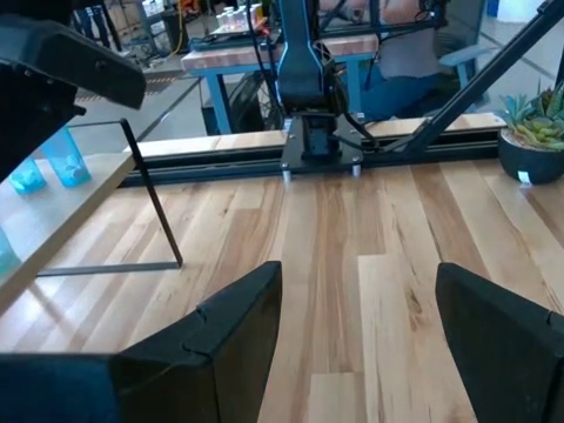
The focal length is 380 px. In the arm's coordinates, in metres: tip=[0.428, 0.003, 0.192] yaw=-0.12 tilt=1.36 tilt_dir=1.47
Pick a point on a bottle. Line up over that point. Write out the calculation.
Bottle: pixel (61, 152)
Going straight down, the gripper lands: below the image
Offset right in the image ≈ -0.233 m
Offset up in the image ≈ 0.203 m
Image right, in the arm's axes = (cos(yaw), sin(yaw)) = (cos(-0.12), sin(-0.12)) = (0.993, -0.120)
Image up, in the arm's axes = (-sin(yaw), cos(yaw)) = (0.120, 0.993)
Move = offset right × image right + offset up × image up = -0.233 × (0.993, -0.120) + 0.203 × (0.120, 0.993) = (-0.207, 0.230) m
New position = tip + move = (0.428, 0.003) + (-0.207, 0.230) = (0.221, 0.233) m
Distance to move = √((-0.207)² + 0.230²) = 0.309 m
Lined up already (within 0.02 m)? 0.309 ≥ 0.02, so no
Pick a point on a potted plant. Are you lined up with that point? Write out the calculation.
Potted plant: pixel (538, 146)
Going straight down, the gripper lands: below the image
Offset right in the image ≈ 0.228 m
Offset up in the image ≈ 0.353 m
Image right, in the arm's axes = (cos(yaw), sin(yaw)) = (cos(-0.12), sin(-0.12)) = (0.993, -0.120)
Image up, in the arm's axes = (-sin(yaw), cos(yaw)) = (0.120, 0.993)
Move = offset right × image right + offset up × image up = 0.228 × (0.993, -0.120) + 0.353 × (0.120, 0.993) = (0.269, 0.323) m
New position = tip + move = (0.428, 0.003) + (0.269, 0.323) = (0.697, 0.326) m
Distance to move = √(0.269² + 0.323²) = 0.420 m
Lined up (within 0.02 m)? 0.420 ≥ 0.02, so no
